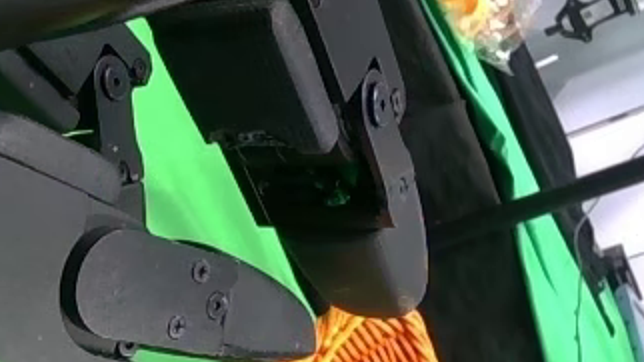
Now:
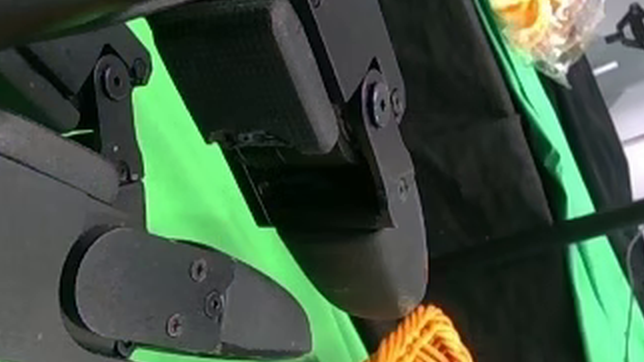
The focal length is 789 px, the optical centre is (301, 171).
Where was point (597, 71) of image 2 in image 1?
[538, 63]
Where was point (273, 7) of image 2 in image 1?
on the gripper
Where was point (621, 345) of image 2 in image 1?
[571, 323]
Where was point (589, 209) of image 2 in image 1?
[534, 188]
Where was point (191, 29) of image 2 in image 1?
on the gripper
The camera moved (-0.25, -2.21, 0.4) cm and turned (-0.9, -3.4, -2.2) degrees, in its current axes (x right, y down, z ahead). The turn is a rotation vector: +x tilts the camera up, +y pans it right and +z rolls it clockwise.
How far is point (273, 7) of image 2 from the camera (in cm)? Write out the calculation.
Match in image 1: it moves with the camera, so can't triangulate
Depth ≈ 10.8 cm
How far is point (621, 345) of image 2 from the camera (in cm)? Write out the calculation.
Match in image 1: (571, 323)
Lens distortion: small
Corrected for the turn = (571, 323) rotated by (0.9, 3.4, 2.2) degrees = (618, 325)
Shift in y = 325 − 345 = -20 px
Pixels from centre = 325 − 171 = 154 px
Depth = (focal length × move down − pixels from centre × move ahead) / shift = (789 × (-2.21) − 154 × 0.4) / (-20) = (-1743.69 − 61.6) / (-20) = -1805.29 / (-20) = 90.3 cm
